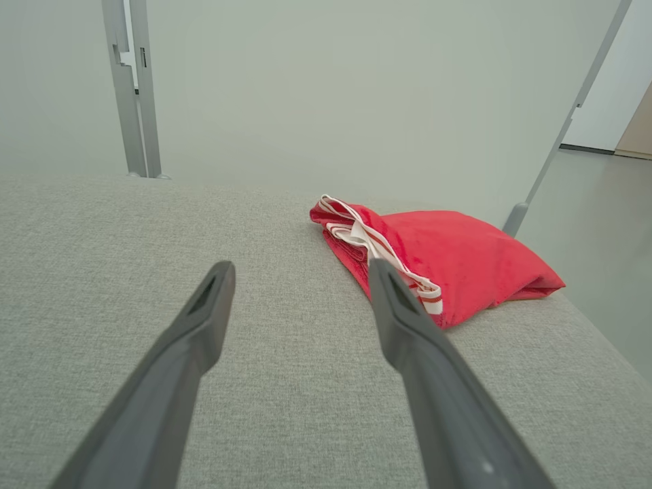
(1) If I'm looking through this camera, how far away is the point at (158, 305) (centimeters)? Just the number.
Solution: 23.5
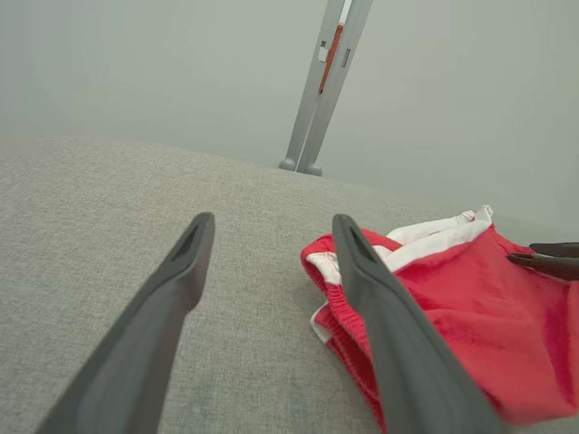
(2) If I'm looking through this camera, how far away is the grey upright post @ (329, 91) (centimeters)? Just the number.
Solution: 62.8
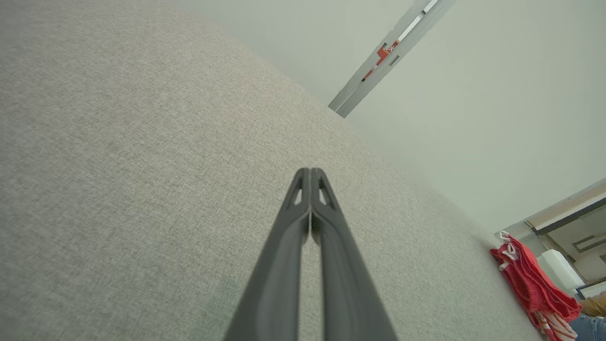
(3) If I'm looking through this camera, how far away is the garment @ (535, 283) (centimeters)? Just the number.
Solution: 37.1
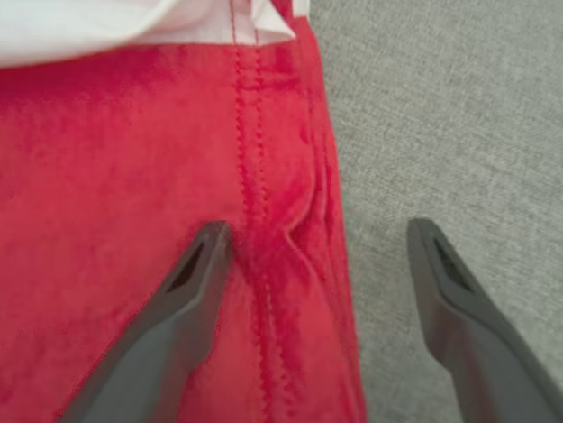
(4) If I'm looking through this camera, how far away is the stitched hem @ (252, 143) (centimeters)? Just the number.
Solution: 11.3
